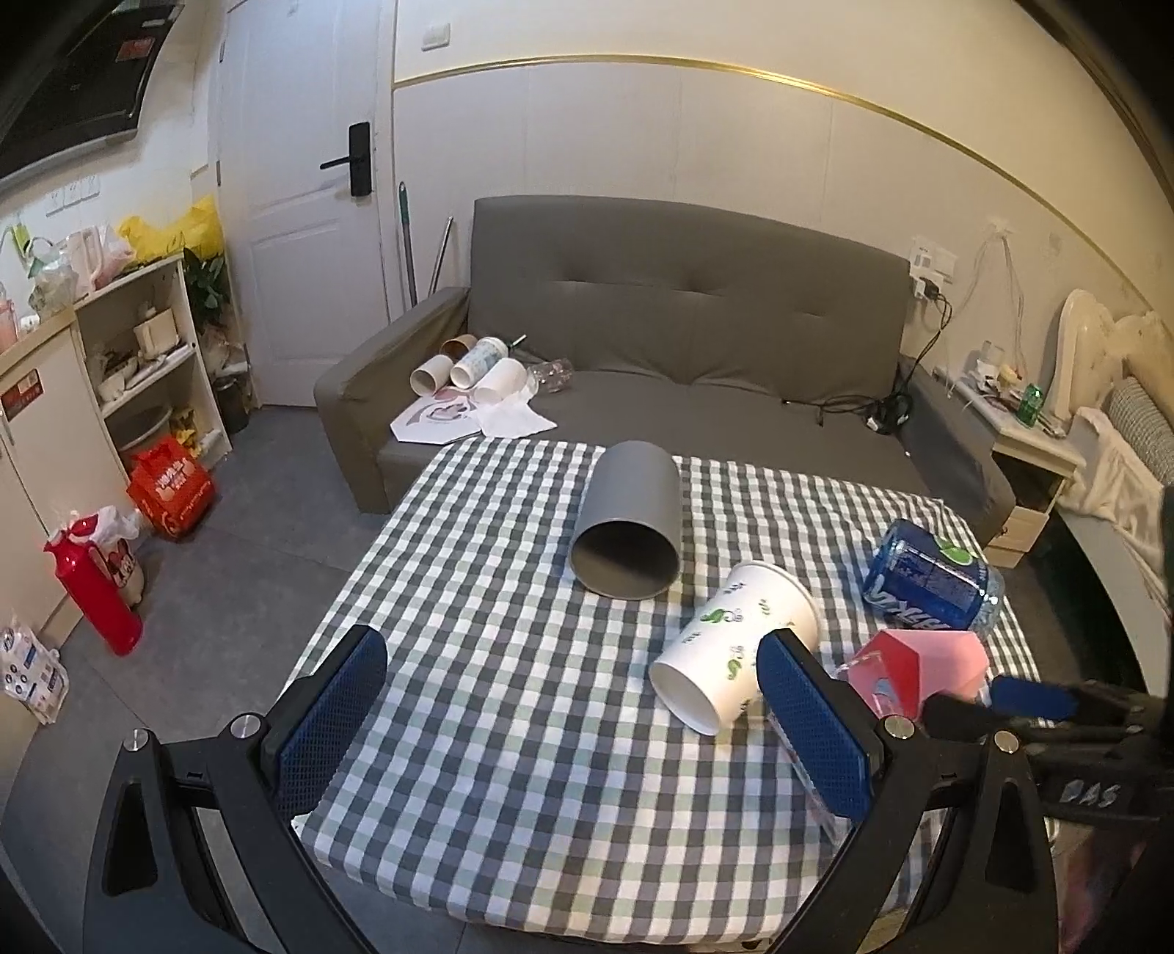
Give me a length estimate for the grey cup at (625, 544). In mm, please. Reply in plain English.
I'd put the grey cup at (625, 544) at 112 millimetres.

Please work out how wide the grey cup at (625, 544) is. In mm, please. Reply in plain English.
I'd estimate 66 millimetres.

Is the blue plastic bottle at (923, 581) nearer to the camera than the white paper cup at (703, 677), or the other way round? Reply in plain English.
Going with the white paper cup.

